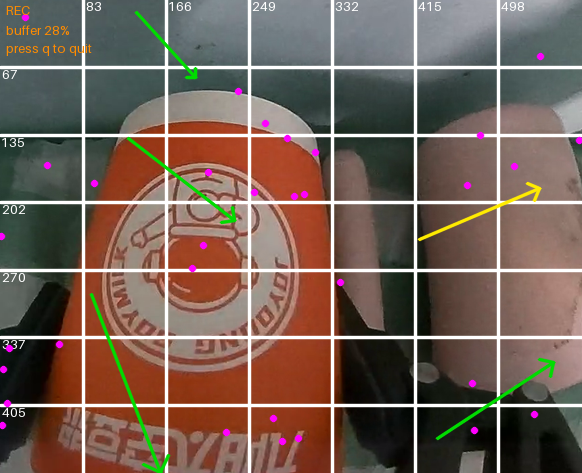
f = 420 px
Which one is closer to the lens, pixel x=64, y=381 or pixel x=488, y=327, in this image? pixel x=64, y=381
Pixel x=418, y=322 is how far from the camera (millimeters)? 179
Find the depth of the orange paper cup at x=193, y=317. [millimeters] 77
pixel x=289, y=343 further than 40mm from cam Yes.
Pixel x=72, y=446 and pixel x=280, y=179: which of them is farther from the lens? pixel x=280, y=179
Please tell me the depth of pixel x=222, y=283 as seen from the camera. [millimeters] 81
